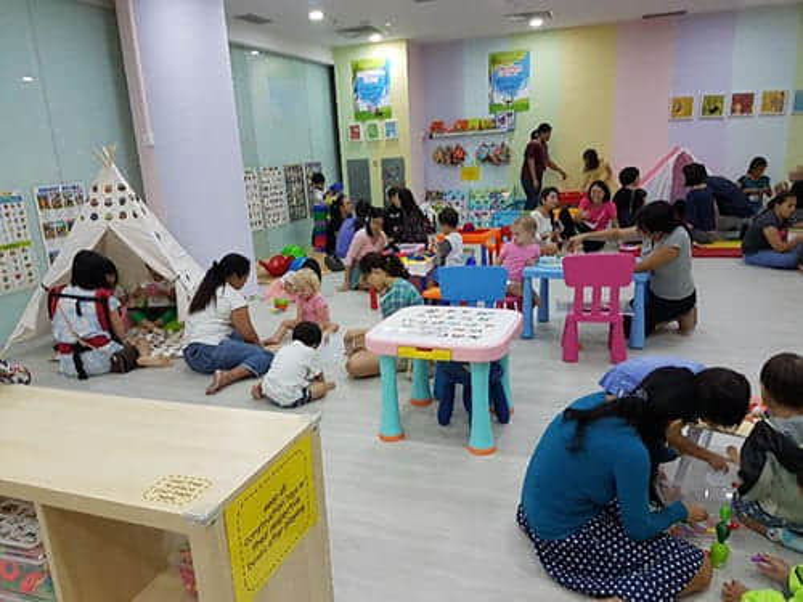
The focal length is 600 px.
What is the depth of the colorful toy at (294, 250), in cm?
813.7
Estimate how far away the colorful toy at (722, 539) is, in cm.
238.1
